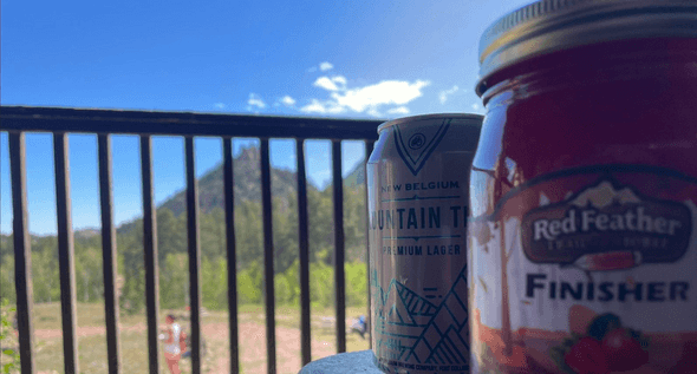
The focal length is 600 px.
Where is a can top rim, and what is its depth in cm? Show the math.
Pixel: (429, 117)
Endpoints: (378, 126), (483, 116)
Apparent span = sqrt((483 - 378)^2 + (126 - 116)^2) = 105 px
Physical span ≈ 5.0 cm
Distance = focal length * physical span / apparent span = 600 * 5.0 / 105 = 28.6 cm
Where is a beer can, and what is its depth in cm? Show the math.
Pixel: (421, 242)
Endpoints: (416, 372), (425, 115)
Apparent span = sqrt((425 - 416)^2 + (372 - 115)^2) = 257 px
Physical span ≈ 11.7 cm
Distance = focal length * physical span / apparent span = 600 * 11.7 / 257 = 27.3 cm
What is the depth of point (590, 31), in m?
0.213
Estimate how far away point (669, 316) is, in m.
0.206
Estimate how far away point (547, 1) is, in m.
0.219
